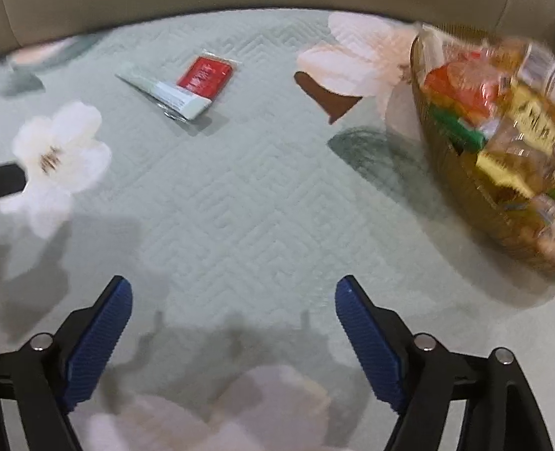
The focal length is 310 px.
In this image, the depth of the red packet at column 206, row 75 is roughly twenty-five centimetres.
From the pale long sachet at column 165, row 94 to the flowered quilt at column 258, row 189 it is twelve centimetres.
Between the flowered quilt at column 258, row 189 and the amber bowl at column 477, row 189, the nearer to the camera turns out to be the amber bowl.
